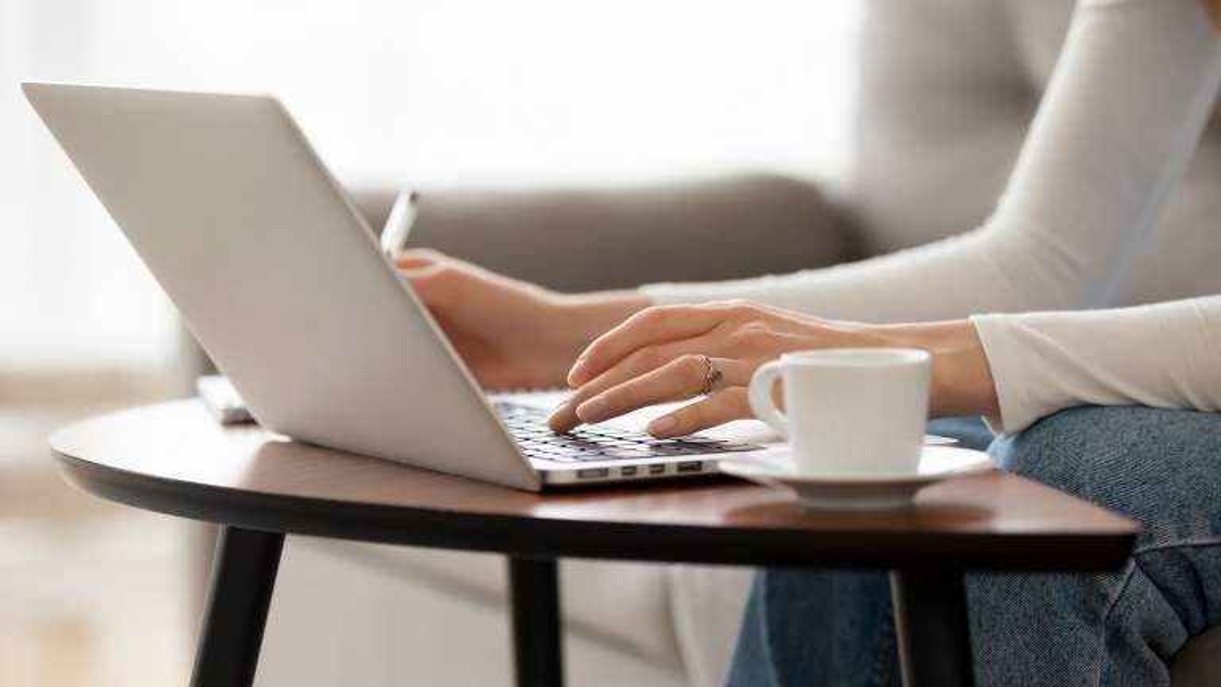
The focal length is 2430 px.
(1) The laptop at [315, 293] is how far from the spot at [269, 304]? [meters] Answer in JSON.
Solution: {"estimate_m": 0.07}
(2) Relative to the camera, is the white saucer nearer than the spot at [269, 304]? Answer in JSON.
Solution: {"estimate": true}
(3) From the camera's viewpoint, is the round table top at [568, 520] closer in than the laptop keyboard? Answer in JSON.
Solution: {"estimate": true}
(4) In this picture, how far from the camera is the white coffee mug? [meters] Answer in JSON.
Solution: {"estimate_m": 1.20}
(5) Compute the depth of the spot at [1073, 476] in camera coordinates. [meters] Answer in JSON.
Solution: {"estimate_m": 1.49}
